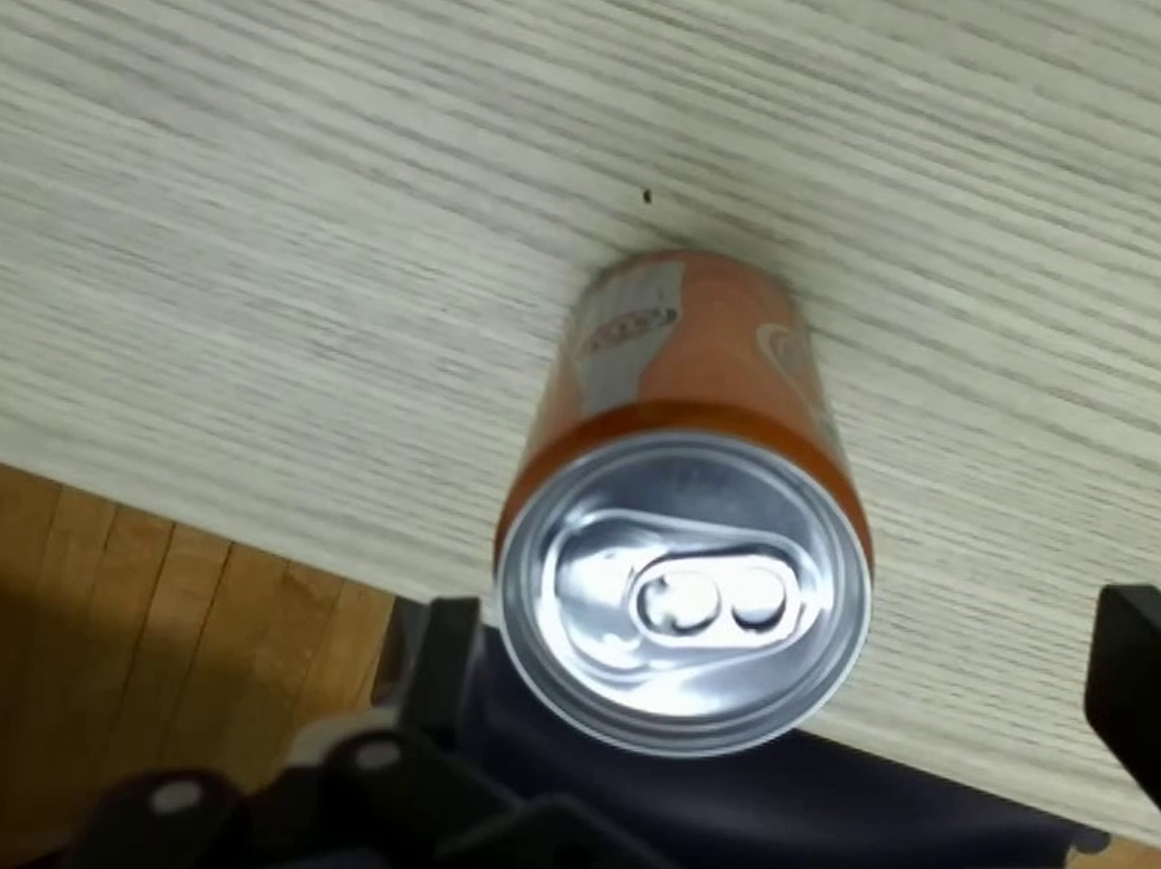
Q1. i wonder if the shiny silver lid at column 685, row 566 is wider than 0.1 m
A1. No.

